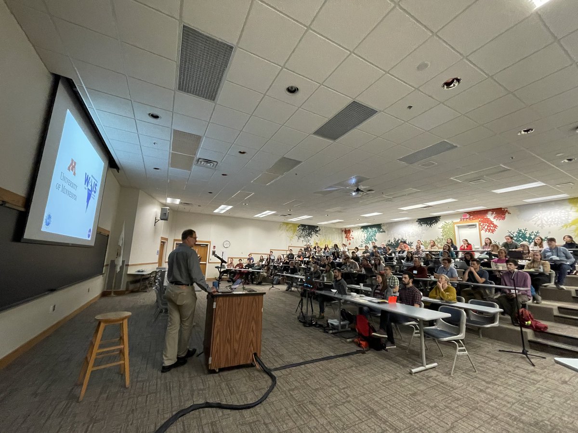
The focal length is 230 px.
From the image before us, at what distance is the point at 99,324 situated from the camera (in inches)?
91.7

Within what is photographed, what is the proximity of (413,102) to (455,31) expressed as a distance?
1068 millimetres

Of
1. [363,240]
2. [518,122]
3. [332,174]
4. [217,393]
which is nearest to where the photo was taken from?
[217,393]

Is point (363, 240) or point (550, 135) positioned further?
point (363, 240)

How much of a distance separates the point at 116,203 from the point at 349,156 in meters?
7.70

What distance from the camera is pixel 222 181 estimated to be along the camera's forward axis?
7062 mm

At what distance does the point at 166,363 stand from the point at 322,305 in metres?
3.57

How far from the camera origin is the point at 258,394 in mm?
2352

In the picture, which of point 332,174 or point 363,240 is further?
point 363,240

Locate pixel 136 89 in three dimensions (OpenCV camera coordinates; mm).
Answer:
(-2169, -1806, 3217)

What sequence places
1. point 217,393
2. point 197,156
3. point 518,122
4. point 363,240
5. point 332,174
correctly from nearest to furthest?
point 217,393 < point 518,122 < point 197,156 < point 332,174 < point 363,240

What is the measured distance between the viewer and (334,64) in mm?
2699

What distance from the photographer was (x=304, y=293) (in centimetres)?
717

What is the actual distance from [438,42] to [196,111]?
11.0 ft

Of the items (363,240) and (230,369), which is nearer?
(230,369)

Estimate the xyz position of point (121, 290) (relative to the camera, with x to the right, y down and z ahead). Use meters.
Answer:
(-5.59, 2.48, 7.55)

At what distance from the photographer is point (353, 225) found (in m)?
16.6

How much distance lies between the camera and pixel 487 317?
400 centimetres

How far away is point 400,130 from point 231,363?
450 centimetres

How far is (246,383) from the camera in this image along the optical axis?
2.55m

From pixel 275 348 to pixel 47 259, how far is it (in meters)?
3.66

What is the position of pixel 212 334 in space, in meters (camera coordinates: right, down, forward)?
(-0.93, 1.43, 2.75)

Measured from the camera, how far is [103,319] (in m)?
2.32
